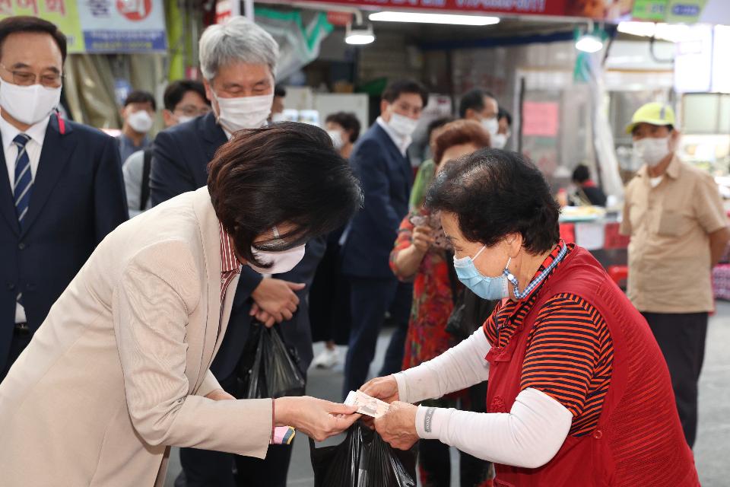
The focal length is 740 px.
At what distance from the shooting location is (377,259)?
420 cm

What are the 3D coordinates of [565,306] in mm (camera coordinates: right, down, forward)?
(421, 132, 1560)

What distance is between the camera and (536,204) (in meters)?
1.67

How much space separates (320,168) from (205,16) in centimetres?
603

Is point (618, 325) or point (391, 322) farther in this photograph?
point (391, 322)

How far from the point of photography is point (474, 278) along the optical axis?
180cm

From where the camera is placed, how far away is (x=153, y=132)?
7.02 metres

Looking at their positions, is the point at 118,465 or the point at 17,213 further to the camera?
the point at 17,213

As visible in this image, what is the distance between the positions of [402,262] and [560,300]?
1535 millimetres

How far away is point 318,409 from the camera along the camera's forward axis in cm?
171

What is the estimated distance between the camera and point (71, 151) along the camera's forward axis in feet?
8.36

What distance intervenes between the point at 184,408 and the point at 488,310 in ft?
4.37

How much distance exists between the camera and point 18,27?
251cm

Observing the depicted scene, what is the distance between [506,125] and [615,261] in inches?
66.2

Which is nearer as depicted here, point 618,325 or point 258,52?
point 618,325

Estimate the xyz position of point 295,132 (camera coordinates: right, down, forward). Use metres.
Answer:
(-0.15, -0.23, 1.57)

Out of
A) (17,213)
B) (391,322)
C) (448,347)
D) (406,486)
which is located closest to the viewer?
(406,486)

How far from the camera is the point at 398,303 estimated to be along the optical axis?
4598mm

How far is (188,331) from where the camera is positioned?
1598 millimetres

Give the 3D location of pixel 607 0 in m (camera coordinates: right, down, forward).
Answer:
(2.46, -2.46, 7.51)

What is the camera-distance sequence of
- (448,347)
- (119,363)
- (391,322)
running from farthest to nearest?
(391,322) → (448,347) → (119,363)

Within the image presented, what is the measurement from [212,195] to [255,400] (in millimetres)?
467

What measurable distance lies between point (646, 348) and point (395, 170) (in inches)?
115
